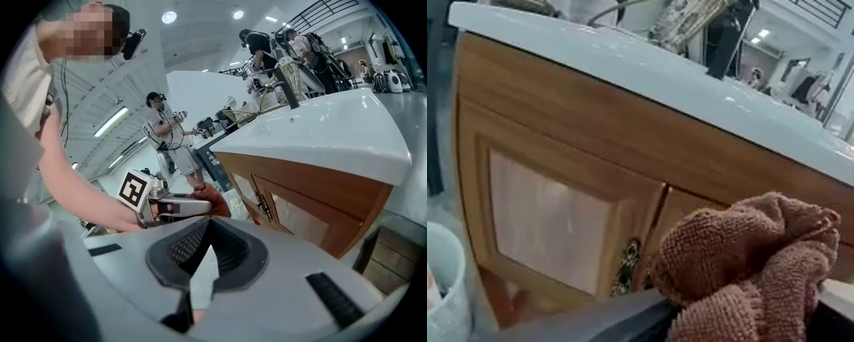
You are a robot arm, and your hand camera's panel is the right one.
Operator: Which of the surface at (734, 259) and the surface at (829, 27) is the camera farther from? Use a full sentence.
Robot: In this photo, of the surface at (734, 259) and the surface at (829, 27), the more distant one is the surface at (829, 27).
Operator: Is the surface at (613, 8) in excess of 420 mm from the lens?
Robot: Yes.
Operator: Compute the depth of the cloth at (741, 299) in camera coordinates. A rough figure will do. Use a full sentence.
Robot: The z-distance from the camera to the cloth at (741, 299) is 69 mm.
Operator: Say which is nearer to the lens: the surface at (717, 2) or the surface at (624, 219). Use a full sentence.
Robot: Out of the surface at (717, 2) and the surface at (624, 219), closest to the camera is the surface at (624, 219).
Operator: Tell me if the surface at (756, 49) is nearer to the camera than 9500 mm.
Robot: Yes.
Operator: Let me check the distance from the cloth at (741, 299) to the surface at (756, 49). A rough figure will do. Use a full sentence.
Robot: The 3D distance between the cloth at (741, 299) and the surface at (756, 49) comes to 5422 mm.
